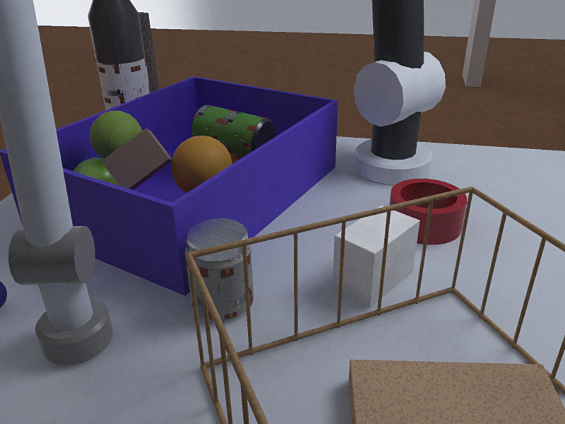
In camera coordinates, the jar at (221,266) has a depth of 0.531 m.
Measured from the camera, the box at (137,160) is 0.670 m away.
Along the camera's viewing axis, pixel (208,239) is 0.540 m out.
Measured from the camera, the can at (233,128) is 0.783 m away.
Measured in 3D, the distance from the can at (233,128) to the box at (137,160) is 0.171 m.
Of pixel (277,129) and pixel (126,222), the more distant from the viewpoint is pixel (277,129).
